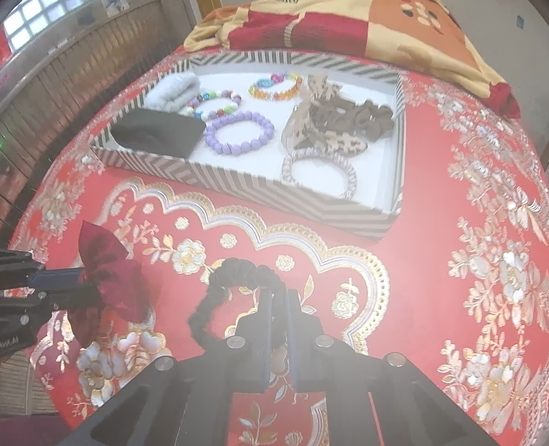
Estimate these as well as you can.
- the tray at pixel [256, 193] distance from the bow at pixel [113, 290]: 0.126 metres
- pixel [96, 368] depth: 0.121 metres
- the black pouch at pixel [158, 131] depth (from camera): 0.199 metres
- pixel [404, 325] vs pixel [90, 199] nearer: pixel [404, 325]
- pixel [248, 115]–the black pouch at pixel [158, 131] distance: 0.095 metres
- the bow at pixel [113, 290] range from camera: 0.131 metres
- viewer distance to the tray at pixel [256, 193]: 0.161 metres
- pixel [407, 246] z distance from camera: 0.148 metres
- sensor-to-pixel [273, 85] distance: 0.269 metres
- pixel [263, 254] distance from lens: 0.158 metres
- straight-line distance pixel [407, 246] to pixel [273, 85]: 0.252 metres
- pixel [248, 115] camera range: 0.227 metres
